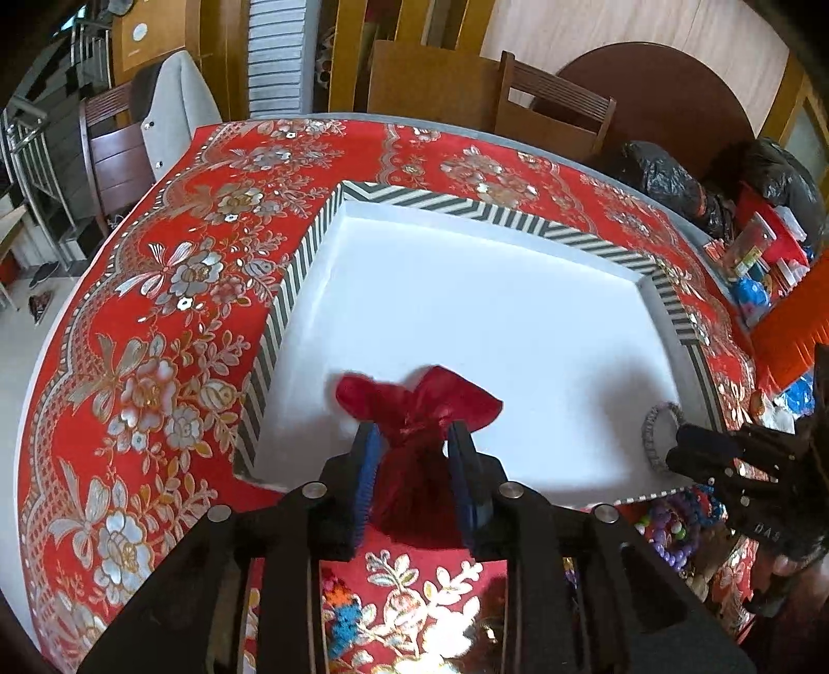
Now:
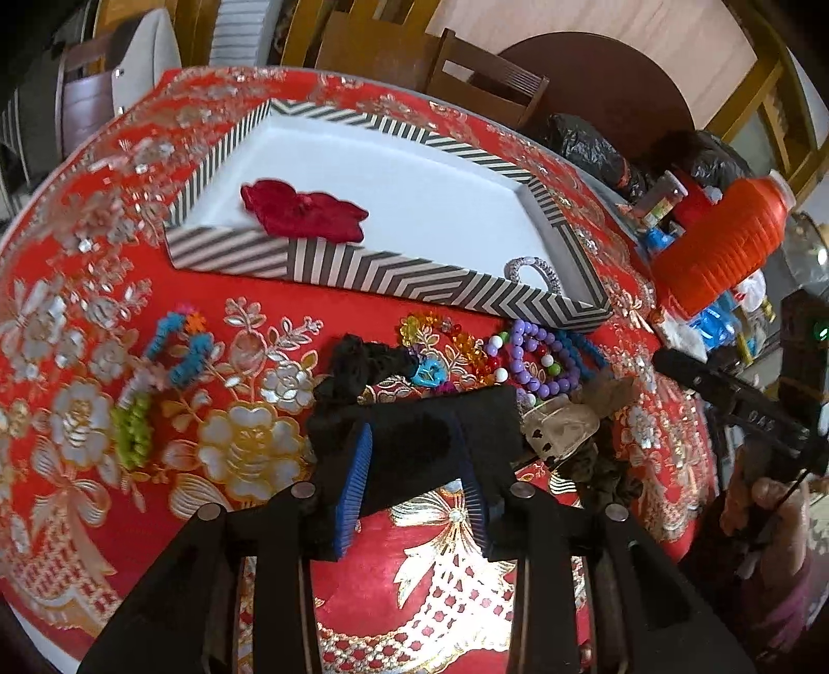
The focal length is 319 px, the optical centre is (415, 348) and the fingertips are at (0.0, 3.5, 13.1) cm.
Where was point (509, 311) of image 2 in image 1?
[655, 497]
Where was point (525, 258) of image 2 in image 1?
[658, 406]
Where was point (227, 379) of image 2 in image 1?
[386, 639]
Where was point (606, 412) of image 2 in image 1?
[714, 571]
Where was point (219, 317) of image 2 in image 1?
[362, 578]
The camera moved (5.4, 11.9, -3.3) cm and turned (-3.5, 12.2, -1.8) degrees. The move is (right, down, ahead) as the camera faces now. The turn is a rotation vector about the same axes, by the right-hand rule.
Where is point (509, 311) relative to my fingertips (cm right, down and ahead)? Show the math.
Match in image 1: (655, 497)
Lens distortion: too large to triangulate
Depth ≈ 21.8 cm
Right of the camera ≈ 6.7 cm
Down from the camera ≈ -2.6 cm
From the fingertips = (right, down, depth) - fingertips = (6.7, -2.6, 21.8) - (0.0, 3.5, 13.1) = (6.7, -6.1, 8.7) cm
Is that point where the fingertips would close? no
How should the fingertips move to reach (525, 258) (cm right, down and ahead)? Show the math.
Match in image 1: (658, 406)
Lens distortion: too large to triangulate
Depth ≈ 27.0 cm
Right of the camera ≈ 10.0 cm
Down from the camera ≈ -8.1 cm
From the fingertips = (right, down, depth) - fingertips = (10.0, -8.1, 27.0) - (0.0, 3.5, 13.1) = (10.0, -11.6, 13.9) cm
Is that point where the fingertips would close? no
